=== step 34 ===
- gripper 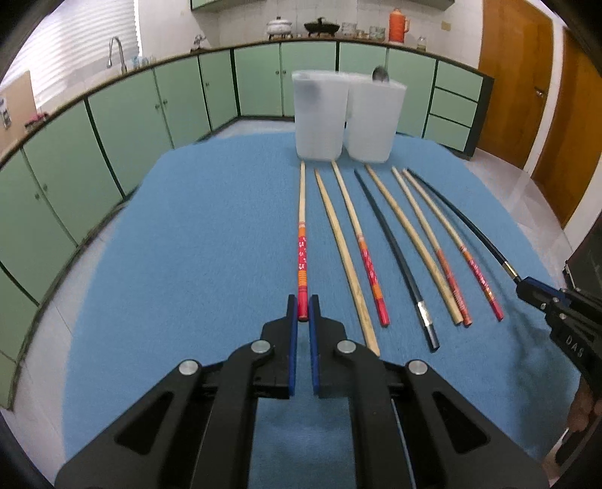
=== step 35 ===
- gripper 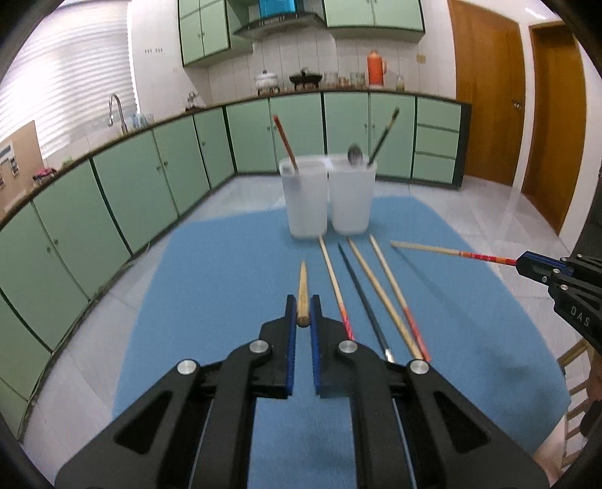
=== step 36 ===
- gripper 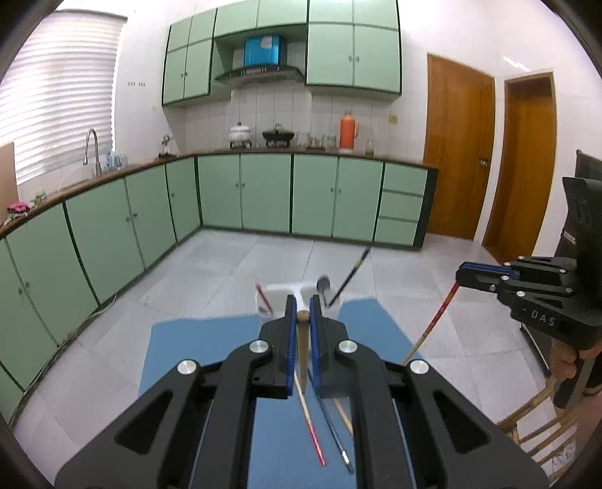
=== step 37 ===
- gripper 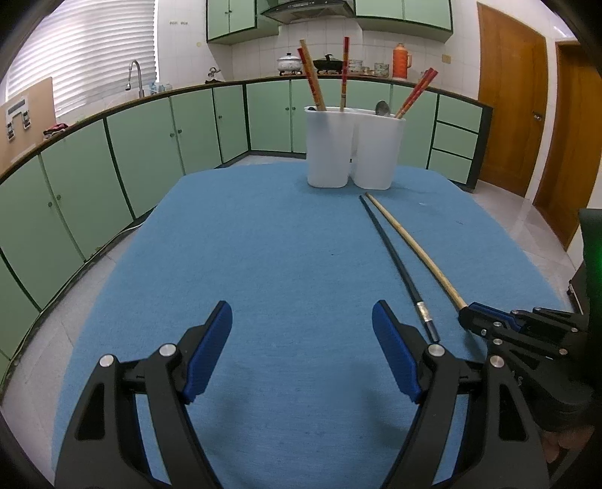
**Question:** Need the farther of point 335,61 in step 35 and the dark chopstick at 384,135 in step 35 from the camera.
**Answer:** point 335,61 in step 35

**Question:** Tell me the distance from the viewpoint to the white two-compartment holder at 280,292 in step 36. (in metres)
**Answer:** 0.422 m

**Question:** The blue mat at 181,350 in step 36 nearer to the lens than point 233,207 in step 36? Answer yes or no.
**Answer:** yes

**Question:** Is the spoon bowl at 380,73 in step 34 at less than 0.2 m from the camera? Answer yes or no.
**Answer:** no

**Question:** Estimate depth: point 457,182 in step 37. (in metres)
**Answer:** 1.548 m

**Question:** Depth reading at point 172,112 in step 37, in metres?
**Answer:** 1.151 m

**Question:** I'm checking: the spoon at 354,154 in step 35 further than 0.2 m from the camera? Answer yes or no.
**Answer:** yes

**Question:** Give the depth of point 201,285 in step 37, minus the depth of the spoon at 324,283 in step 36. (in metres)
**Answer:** -0.228 m

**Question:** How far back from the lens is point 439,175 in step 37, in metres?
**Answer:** 0.430 m

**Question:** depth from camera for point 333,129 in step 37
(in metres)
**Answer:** 0.289 m

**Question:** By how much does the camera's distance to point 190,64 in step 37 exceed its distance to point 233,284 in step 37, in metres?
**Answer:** 1.320 m

